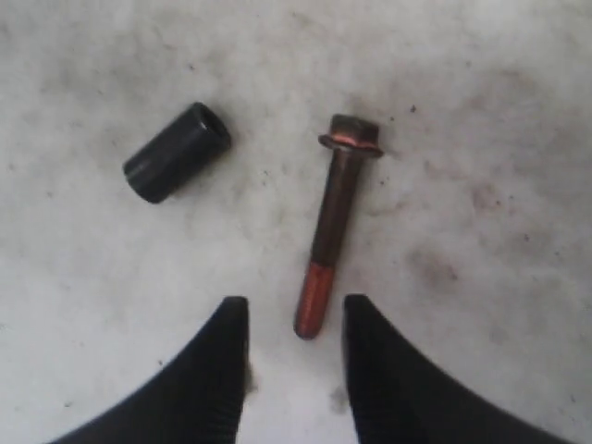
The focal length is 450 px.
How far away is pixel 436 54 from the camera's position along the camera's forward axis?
0.138 metres

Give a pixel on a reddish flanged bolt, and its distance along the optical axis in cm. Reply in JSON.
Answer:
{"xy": [335, 223], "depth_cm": 14.3}

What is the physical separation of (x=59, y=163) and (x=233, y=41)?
8.1 cm

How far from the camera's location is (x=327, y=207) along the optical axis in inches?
5.64

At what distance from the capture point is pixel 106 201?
17.0 centimetres

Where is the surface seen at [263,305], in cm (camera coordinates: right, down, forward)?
(-1.2, 3.8, 16.3)

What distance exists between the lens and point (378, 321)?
100mm

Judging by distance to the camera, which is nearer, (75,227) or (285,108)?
(285,108)

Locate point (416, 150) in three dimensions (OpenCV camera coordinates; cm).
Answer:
(3.8, -1.6, 14.4)

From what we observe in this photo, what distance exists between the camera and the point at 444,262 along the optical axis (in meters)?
0.148

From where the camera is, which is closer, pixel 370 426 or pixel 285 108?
pixel 370 426

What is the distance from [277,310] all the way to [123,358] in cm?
6.7

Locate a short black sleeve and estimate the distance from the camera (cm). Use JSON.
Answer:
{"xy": [177, 153], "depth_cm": 14.6}

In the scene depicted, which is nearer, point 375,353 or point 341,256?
point 375,353

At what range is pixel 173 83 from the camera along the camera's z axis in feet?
0.515

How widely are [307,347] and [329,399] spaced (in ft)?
0.067

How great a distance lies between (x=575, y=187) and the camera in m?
0.137

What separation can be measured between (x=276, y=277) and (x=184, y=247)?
3.6cm

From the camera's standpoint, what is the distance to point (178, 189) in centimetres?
15.6
